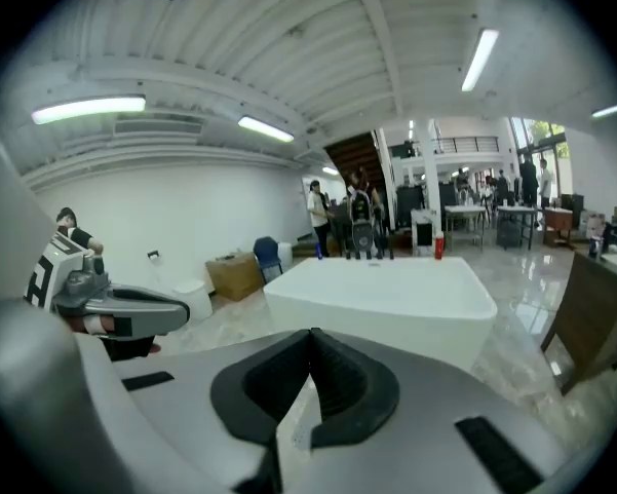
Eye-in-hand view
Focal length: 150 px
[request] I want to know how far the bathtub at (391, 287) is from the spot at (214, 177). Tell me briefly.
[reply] Straight line: 3.09 m.
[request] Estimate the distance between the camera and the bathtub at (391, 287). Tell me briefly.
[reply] Close to 0.79 m.
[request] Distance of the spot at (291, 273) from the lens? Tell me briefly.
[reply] About 1.31 m.
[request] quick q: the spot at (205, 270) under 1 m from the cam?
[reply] nope
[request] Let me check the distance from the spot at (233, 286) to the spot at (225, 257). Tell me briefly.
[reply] Close to 0.57 m.
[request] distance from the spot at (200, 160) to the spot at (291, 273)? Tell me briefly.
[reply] I get 2.49 m.
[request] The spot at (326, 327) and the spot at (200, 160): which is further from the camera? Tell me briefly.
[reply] It would be the spot at (200, 160).
